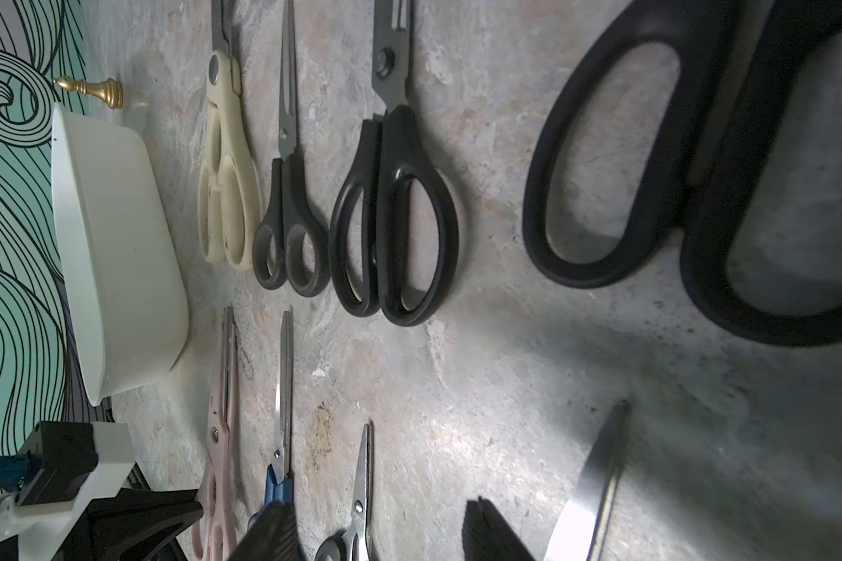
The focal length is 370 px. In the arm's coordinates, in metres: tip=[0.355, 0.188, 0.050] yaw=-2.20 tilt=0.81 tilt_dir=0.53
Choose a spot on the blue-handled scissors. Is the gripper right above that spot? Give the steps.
Blue-handled scissors: pixel (280, 481)
Going straight down, the gripper lands at: (474, 443)
Offset right in the picture ≈ -0.125 m
Offset up in the picture ≈ -0.070 m
Picture right, in the arm's axes = (cos(yaw), sin(yaw)) = (cos(-2.20), sin(-2.20)) = (-0.589, -0.808)
Picture up, in the arm's axes = (-sin(yaw), cos(yaw)) = (0.808, -0.589)
Move = offset right × picture right + offset up × picture up = -0.125 × (-0.589, -0.808) + (-0.070) × (0.808, -0.589) = (0.017, 0.142) m
New position = tip + move = (0.355, 0.188) + (0.017, 0.142) = (0.372, 0.330) m
Length of the move = √(0.017² + 0.142²) = 0.143 m
Lined up (within 0.02 m)? 0.143 ≥ 0.02, so no
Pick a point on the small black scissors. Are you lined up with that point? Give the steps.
Small black scissors: pixel (390, 164)
Going straight down, the gripper lands at: (474, 443)
Offset right in the picture ≈ -0.032 m
Offset up in the picture ≈ 0.090 m
Picture right, in the arm's axes = (cos(yaw), sin(yaw)) = (cos(-2.20), sin(-2.20)) = (-0.589, -0.808)
Picture up, in the arm's axes = (-sin(yaw), cos(yaw)) = (0.808, -0.589)
Move = offset right × picture right + offset up × picture up = -0.032 × (-0.589, -0.808) + 0.090 × (0.808, -0.589) = (0.092, -0.027) m
New position = tip + move = (0.355, 0.188) + (0.092, -0.027) = (0.447, 0.161) m
Length of the move = √(0.092² + (-0.027)²) = 0.096 m
Lined up (within 0.02 m)? 0.096 ≥ 0.02, so no
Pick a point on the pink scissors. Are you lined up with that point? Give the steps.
Pink scissors: pixel (217, 488)
Going straight down, the gripper lands at: (474, 443)
Offset right in the picture ≈ -0.221 m
Offset up in the picture ≈ -0.120 m
Picture right, in the arm's axes = (cos(yaw), sin(yaw)) = (cos(-2.20), sin(-2.20)) = (-0.589, -0.808)
Picture up, in the arm's axes = (-sin(yaw), cos(yaw)) = (0.808, -0.589)
Move = offset right × picture right + offset up × picture up = -0.221 × (-0.589, -0.808) + (-0.120) × (0.808, -0.589) = (0.033, 0.249) m
New position = tip + move = (0.355, 0.188) + (0.033, 0.249) = (0.388, 0.437) m
Length of the move = √(0.033² + 0.249²) = 0.251 m
Lined up (within 0.02 m)? 0.251 ≥ 0.02, so no
